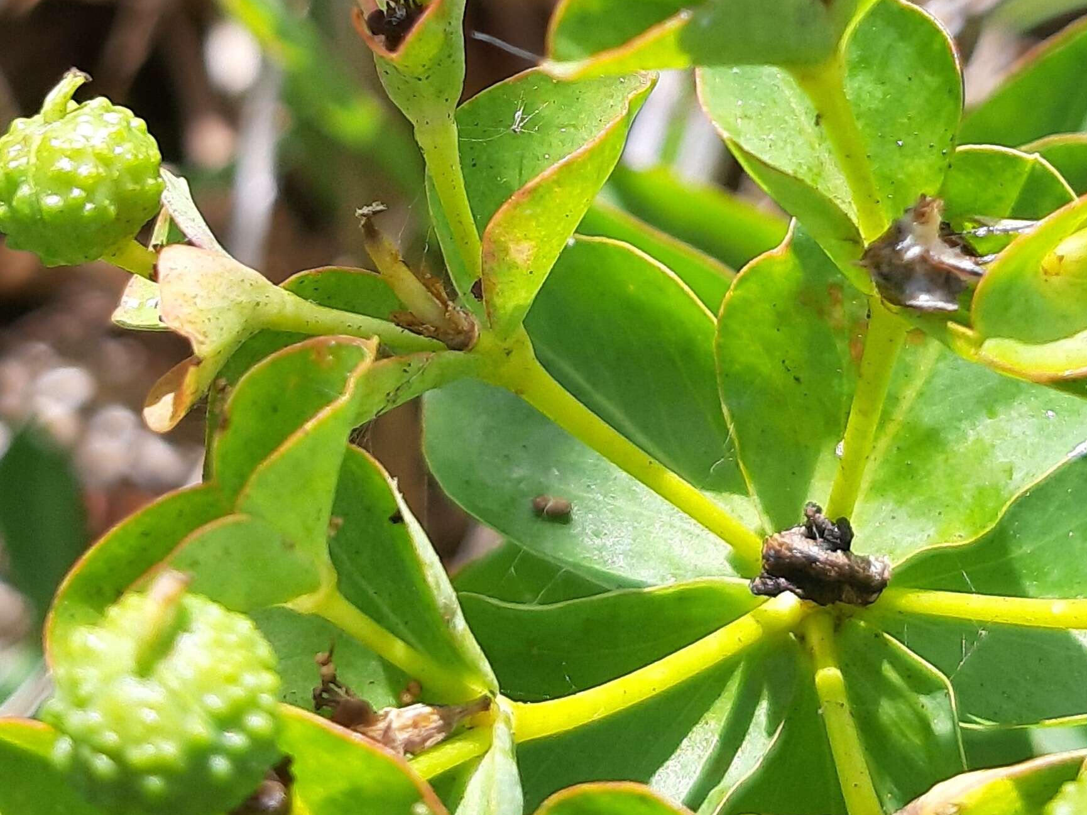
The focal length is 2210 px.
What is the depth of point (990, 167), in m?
0.062
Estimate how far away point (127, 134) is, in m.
0.057
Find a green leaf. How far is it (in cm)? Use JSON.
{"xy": [914, 428], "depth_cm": 6.7}
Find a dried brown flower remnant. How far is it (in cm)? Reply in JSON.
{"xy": [395, 719], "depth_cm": 5.5}
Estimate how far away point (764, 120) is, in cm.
6.0
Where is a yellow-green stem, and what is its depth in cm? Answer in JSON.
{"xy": [655, 673], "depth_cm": 5.9}
